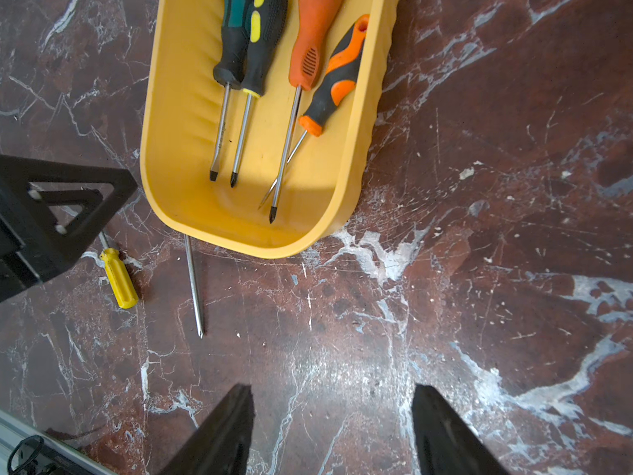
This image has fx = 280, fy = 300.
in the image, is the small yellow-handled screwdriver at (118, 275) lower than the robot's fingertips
No
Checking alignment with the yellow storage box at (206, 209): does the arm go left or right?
left
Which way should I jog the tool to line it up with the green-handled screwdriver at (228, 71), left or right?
left
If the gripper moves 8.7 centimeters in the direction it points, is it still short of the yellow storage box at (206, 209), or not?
Yes
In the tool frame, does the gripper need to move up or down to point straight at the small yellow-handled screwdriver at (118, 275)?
down
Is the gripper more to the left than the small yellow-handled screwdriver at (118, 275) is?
No
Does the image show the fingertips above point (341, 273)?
No
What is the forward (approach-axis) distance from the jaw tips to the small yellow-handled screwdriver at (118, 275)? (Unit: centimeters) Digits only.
18.6
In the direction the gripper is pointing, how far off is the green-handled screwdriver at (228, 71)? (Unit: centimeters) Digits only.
19.3
